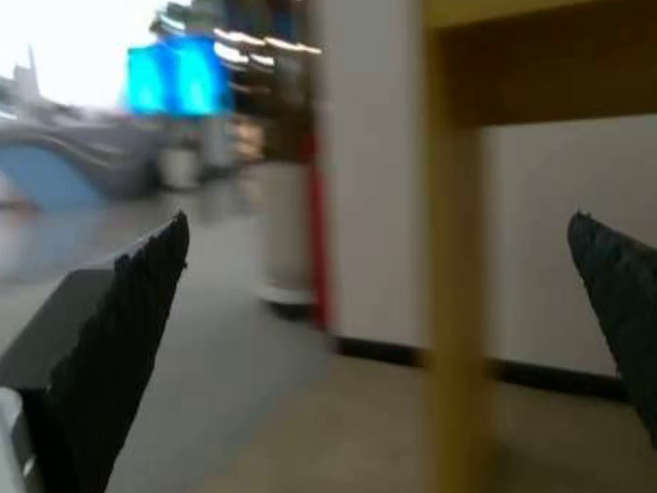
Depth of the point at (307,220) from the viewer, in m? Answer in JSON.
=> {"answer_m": 1.686}
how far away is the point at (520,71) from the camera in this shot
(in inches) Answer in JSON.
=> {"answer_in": 33.0}
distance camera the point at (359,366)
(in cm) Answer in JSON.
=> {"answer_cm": 139.8}
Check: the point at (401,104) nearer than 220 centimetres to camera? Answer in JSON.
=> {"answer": true}
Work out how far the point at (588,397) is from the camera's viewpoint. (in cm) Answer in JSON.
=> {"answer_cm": 114.8}
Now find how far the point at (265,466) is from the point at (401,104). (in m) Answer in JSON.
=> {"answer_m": 0.793}
